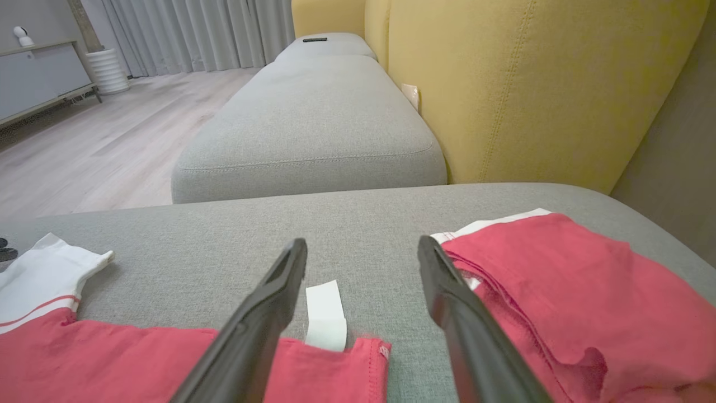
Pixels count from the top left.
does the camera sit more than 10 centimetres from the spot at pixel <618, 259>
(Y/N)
Y
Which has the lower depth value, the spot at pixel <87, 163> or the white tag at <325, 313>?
white tag at <325, 313>
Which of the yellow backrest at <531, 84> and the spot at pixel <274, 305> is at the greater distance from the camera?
yellow backrest at <531, 84>
